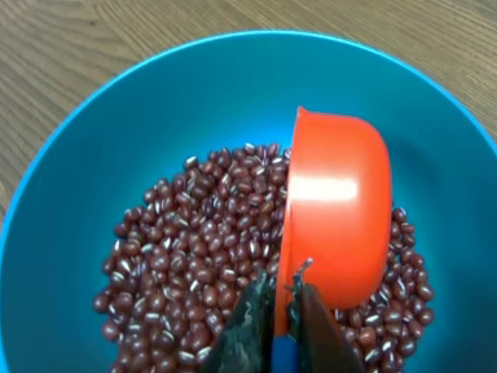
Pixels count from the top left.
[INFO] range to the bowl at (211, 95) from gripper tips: 5 in
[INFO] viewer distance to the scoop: 4 in
